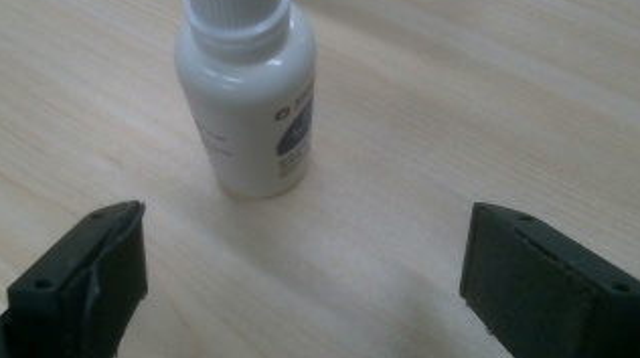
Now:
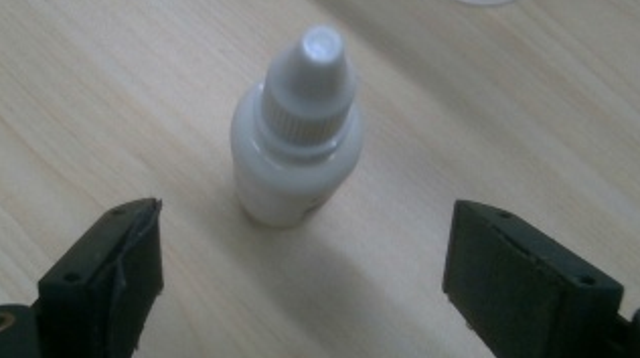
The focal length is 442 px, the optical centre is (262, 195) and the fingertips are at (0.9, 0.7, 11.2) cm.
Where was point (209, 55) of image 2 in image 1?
[160, 51]
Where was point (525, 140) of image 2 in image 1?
[507, 67]
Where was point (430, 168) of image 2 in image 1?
[414, 112]
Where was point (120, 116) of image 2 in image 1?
[87, 125]
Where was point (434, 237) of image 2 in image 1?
[438, 180]
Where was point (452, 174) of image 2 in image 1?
[439, 113]
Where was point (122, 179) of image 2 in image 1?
[95, 184]
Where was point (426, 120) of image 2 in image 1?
[397, 68]
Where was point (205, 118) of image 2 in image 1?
[171, 109]
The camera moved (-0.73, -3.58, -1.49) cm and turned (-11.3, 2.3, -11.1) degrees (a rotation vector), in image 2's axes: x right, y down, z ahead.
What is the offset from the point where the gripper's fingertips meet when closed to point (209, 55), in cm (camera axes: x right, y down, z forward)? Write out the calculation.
In image 1: (160, 51)
Lens distortion: small
With the camera's turn undone = (160, 51) rotated by (11.3, -2.3, 11.1) degrees = (172, -76)
Parallax in y = -76 - 55 = -131 px
Pixels from centre = -76 - 195 = -271 px
Depth = (focal length * move down - pixels from centre * move ahead) / parallax = (442 * (-3.58) - (-271) * (-1.49)) / (-131) = (-1582.36 - 403.79) / (-131) = -1986.15 / (-131) = 15.2 cm
Right of the camera = (x - centre x) * depth / focal length = (209 - 262) * 15.2 / 442 = -1.8 cm
Down from the camera = (y - centre y) * depth / focal length = (55 - 195) * 15.2 / 442 = -4.8 cm
Offset = (right, down, depth) - fingertips = (-1.8, -4.8, 15.2) - (0.9, 0.7, 11.2) = (-2.7, -5.5, 4.0) cm
Between the fingers? no
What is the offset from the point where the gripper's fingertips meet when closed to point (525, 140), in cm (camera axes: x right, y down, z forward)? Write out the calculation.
In image 1: (507, 67)
Lens distortion: small
With the camera's turn undone = (507, 67) rotated by (11.3, -2.3, 11.1) degrees = (530, 23)
Parallax in y = 23 - 140 = -117 px
Pixels from centre = 23 - 195 = -172 px
Depth = (focal length * move down - pixels from centre * move ahead) / parallax = (442 * (-3.58) - (-172) * (-1.49)) / (-117) = (-1582.36 - 256.28) / (-117) = -1838.64 / (-117) = 15.7 cm
Right of the camera = (x - centre x) * depth / focal length = (525 - 262) * 15.7 / 442 = 9.3 cm
Down from the camera = (y - centre y) * depth / focal length = (140 - 195) * 15.7 / 442 = -2.0 cm
Offset = (right, down, depth) - fingertips = (9.3, -2.0, 15.7) - (0.9, 0.7, 11.2) = (8.4, -2.7, 4.5) cm
Between the fingers? no
